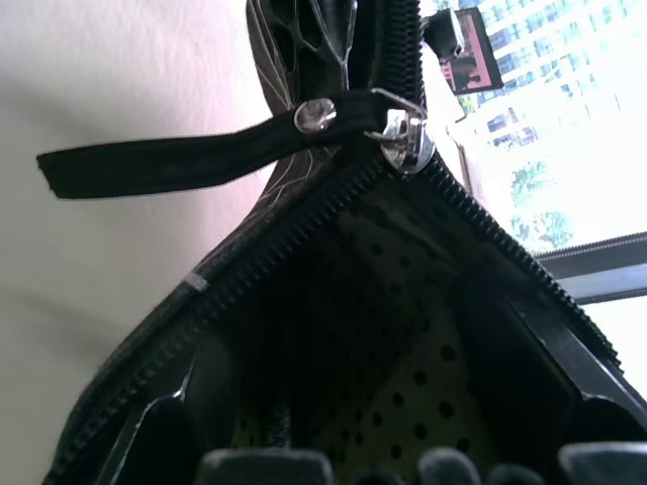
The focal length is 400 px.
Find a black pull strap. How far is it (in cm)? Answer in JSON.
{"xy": [143, 167], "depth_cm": 7.0}
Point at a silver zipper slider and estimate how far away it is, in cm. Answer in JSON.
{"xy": [407, 146], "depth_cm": 6.5}
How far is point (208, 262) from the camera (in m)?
0.07
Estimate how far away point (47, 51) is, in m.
0.14
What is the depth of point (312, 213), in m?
0.07
